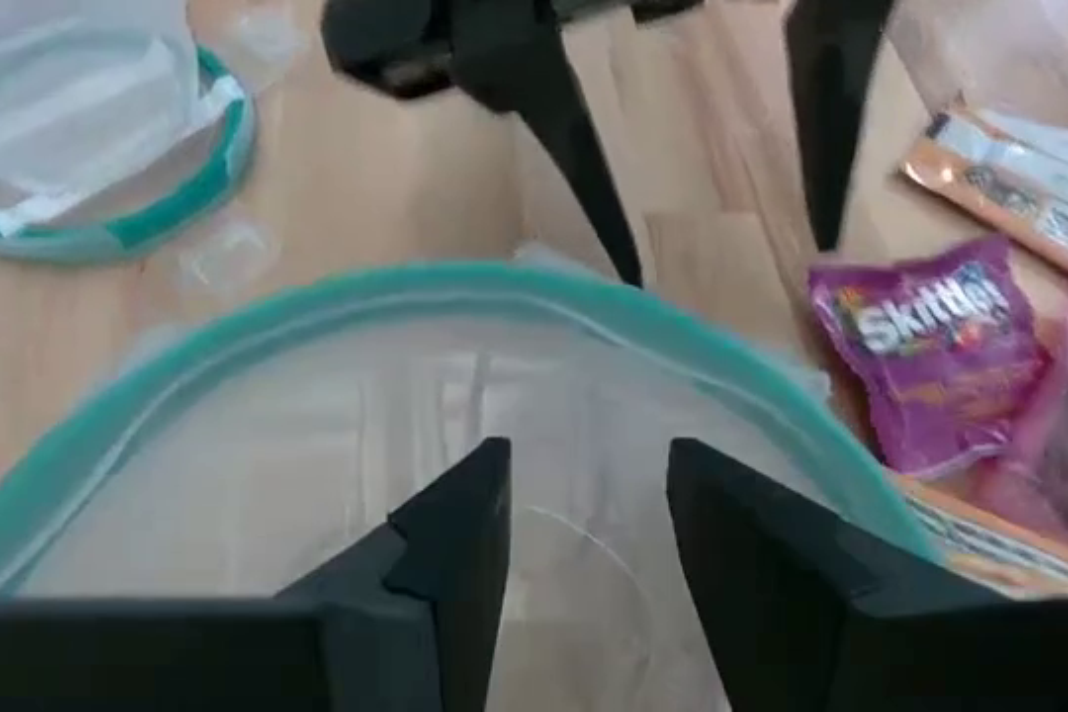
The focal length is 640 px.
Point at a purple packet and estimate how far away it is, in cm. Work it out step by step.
Position in the image: (926, 319)
Edges: (906, 261), (975, 459)
Apparent span = √((975 - 906)² + (459 - 261)²) = 210 px
Actual span ≈ 7.2 cm
Depth = focal length × actual span / apparent span = 640 × 7.2 / 210 = 21.9 cm
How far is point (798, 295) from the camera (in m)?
0.227
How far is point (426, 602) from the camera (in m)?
0.057
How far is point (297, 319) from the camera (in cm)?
18.7
